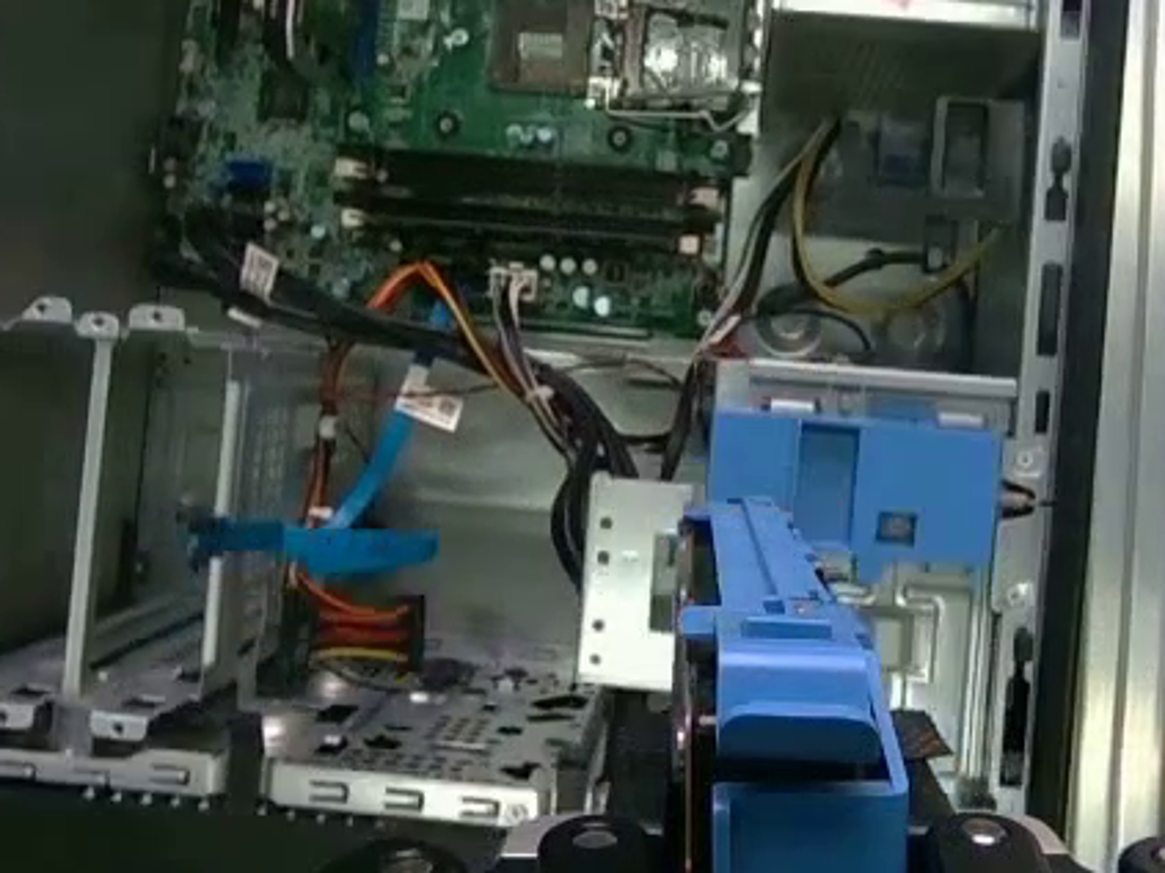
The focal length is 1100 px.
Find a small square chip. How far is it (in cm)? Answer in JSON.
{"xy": [543, 28], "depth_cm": 46.6}
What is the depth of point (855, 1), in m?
0.323
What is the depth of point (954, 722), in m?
0.314
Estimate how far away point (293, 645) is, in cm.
29.8
